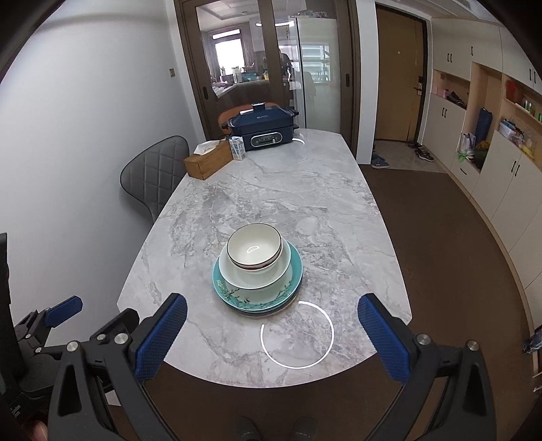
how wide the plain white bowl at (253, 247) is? 11.7 cm
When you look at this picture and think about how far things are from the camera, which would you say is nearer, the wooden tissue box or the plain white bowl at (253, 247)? The plain white bowl
